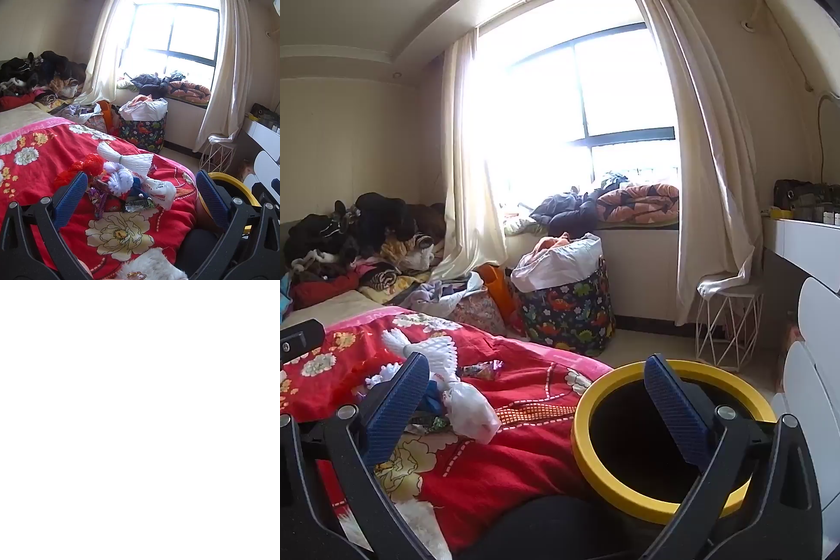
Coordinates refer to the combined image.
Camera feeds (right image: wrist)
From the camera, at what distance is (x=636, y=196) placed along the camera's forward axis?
1.470 m

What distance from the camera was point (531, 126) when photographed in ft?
7.763

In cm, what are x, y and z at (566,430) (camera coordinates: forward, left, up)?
(30.7, -1.2, -19.8)

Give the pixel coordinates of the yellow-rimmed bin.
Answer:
(625, 474)

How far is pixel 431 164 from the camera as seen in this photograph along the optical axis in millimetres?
2301

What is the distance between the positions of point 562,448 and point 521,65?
3.281 meters

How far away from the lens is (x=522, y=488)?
21.4 cm

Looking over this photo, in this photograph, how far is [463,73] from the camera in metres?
1.593

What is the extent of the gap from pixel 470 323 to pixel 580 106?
2109 millimetres

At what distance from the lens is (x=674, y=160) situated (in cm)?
183.1

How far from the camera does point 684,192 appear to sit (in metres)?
1.141

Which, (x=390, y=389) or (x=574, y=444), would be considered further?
(x=574, y=444)

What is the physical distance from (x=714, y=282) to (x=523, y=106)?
2507mm

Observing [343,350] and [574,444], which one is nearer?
[574,444]

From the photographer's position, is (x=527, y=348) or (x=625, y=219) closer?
(x=527, y=348)

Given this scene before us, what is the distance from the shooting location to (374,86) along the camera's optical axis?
1.776 m

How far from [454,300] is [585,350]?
782 millimetres

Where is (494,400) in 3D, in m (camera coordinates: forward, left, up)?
(0.343, 0.090, -0.173)
